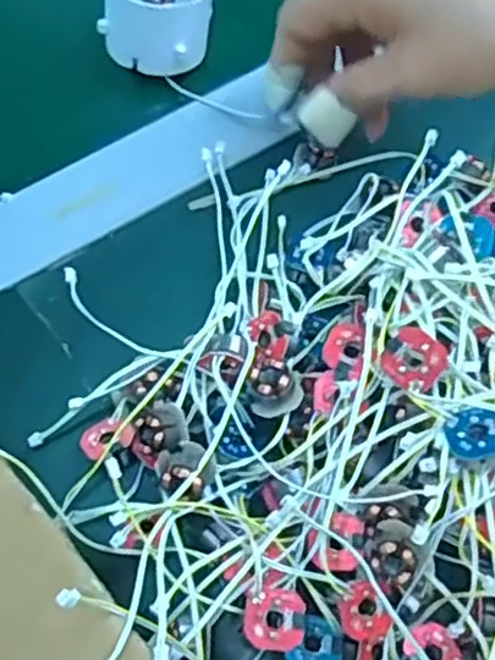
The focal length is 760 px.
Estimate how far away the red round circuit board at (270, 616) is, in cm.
24.8
